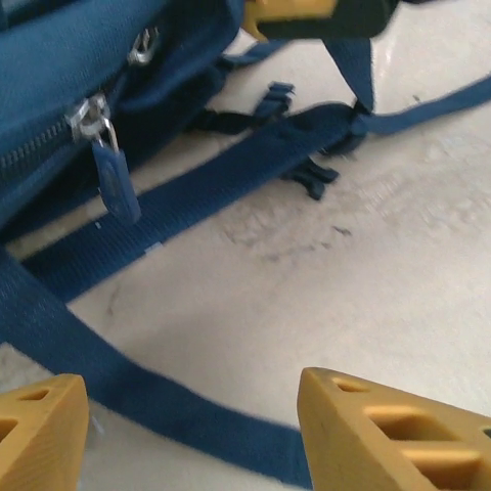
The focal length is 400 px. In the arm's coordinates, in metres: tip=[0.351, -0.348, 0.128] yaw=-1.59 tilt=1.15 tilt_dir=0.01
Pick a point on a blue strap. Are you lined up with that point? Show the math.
Blue strap: at (170, 404)
Where the gripper would land if lowered vertically: (213, 480)
Offset right in the image: about -0.019 m
Offset up in the image: about 0.029 m
Image right, in the arm's axes = (cos(yaw), sin(yaw)) = (cos(-1.59), sin(-1.59)) = (-0.019, -1.000)
Image up, in the arm's axes = (-sin(yaw), cos(yaw)) = (1.000, -0.019)
Move = offset right * image right + offset up * image up = -0.019 * (-0.019, -1.000) + 0.029 * (1.000, -0.019) = (0.029, 0.018) m
Target = tip + move = (0.351, -0.348) + (0.029, 0.018) = (0.380, -0.330) m
Distance to move = sqrt(0.029^2 + 0.018^2) = 0.034 m
Lined up (within 0.02 m)? 0.034 >= 0.02, so no
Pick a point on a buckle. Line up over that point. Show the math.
Buckle: at (313, 174)
Where the gripper would land if lowered vertically: (213, 480)
Offset right in the image: about 0.075 m
Offset up in the image: about 0.178 m
Image right, in the arm's axes = (cos(yaw), sin(yaw)) = (cos(-1.59), sin(-1.59)) = (-0.019, -1.000)
Image up, in the arm's axes = (-sin(yaw), cos(yaw)) = (1.000, -0.019)
Move = offset right * image right + offset up * image up = 0.075 * (-0.019, -1.000) + 0.178 * (1.000, -0.019) = (0.177, -0.078) m
Target = tip + move = (0.351, -0.348) + (0.177, -0.078) = (0.528, -0.426) m
Distance to move = sqrt(0.177^2 + (-0.078)^2) = 0.193 m
Lined up to begin with (within 0.02 m)? 0.193 >= 0.02, so no
